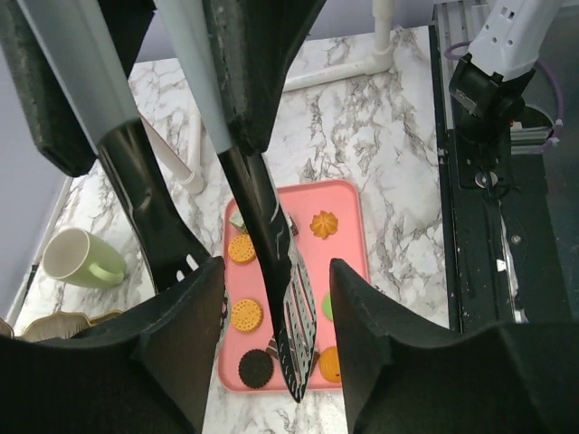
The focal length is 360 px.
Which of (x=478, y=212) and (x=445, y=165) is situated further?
(x=445, y=165)

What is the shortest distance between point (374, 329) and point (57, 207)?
31.52 inches

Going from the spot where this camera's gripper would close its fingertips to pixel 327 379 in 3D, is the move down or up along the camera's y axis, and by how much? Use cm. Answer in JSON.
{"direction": "down", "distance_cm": 18.6}

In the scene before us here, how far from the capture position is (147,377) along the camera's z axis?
0.069 m

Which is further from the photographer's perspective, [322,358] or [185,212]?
[185,212]

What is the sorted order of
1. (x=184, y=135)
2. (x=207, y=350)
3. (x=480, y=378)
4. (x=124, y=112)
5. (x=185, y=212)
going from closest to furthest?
(x=480, y=378) < (x=124, y=112) < (x=207, y=350) < (x=185, y=212) < (x=184, y=135)

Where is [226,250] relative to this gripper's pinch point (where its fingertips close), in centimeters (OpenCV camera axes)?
(-9.9, 2.9, 42.2)

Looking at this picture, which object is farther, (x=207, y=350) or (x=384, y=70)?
(x=384, y=70)

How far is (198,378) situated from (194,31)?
93 mm

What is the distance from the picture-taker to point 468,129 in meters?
0.522

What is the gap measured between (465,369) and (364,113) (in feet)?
2.077

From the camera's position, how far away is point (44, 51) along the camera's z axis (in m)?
0.079

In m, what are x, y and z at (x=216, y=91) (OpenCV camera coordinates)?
(-0.017, -0.029, 0.078)

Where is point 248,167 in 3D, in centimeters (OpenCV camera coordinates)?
(-1.1, -1.3, 8.7)

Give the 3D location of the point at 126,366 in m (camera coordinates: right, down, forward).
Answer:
(-0.029, 0.025, 0.061)

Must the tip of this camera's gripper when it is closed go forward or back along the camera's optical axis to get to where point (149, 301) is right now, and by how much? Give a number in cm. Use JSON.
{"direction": "back", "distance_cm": 5.2}

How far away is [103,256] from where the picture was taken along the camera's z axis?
0.543 metres

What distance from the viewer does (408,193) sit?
0.545 metres

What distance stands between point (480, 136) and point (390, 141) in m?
0.135

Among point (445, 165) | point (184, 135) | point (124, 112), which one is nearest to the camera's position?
point (124, 112)

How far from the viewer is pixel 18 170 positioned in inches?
25.64

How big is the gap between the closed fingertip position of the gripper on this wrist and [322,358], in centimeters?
36.1

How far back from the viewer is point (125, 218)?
65.4cm

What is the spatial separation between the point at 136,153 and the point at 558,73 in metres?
0.703

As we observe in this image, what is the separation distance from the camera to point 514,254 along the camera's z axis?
472 mm

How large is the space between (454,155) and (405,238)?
159mm

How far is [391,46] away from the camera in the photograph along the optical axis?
61.9 centimetres
